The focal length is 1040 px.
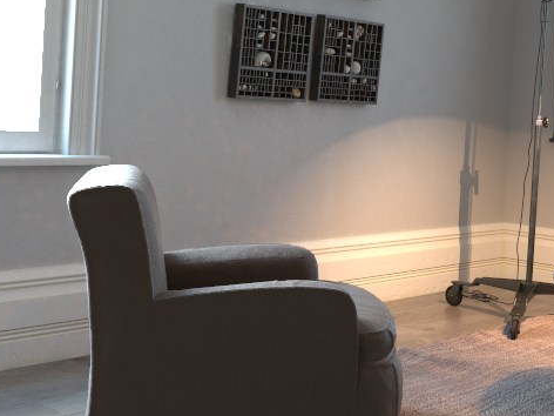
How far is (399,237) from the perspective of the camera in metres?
5.61

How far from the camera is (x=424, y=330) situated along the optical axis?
4881 mm

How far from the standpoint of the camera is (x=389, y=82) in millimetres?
5429

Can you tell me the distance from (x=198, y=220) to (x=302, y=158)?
71 centimetres

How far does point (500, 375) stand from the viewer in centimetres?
402

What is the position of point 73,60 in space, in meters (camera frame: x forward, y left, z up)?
(3.93, 0.77, 0.56)

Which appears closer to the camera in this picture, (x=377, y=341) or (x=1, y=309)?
(x=377, y=341)

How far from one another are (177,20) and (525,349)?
2031mm

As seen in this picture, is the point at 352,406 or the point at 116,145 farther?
the point at 116,145

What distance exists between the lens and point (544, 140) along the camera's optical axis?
622 cm

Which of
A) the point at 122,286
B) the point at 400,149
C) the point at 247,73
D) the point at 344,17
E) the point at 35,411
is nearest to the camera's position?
the point at 122,286

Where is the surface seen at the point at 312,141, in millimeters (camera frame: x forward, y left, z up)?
(5030, -174, 322)

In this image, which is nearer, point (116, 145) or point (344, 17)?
point (116, 145)

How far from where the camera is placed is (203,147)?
4504mm

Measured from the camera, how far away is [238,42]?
4506 mm

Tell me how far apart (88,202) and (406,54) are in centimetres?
319

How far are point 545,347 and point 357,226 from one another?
1221 mm

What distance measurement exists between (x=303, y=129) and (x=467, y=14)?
154 centimetres

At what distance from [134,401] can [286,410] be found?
395mm

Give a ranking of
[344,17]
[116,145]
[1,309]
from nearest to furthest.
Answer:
[1,309] → [116,145] → [344,17]

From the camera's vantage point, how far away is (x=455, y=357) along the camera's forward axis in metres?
4.18

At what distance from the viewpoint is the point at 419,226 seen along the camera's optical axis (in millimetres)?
5773

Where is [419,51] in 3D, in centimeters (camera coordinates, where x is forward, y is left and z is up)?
(560, -78, 85)
